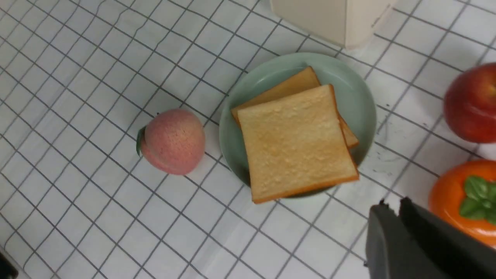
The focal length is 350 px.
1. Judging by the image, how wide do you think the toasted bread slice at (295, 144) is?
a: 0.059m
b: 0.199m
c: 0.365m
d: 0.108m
d
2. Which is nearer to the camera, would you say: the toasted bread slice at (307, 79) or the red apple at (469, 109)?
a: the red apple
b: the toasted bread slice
a
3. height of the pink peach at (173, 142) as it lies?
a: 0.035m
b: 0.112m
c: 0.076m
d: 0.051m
c
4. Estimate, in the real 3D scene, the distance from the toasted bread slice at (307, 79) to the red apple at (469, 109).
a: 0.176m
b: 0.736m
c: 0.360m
a
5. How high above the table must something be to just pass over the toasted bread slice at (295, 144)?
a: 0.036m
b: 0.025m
a
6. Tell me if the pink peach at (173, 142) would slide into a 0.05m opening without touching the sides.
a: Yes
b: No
b
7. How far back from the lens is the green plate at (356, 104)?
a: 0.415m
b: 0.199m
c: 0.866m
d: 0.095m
a
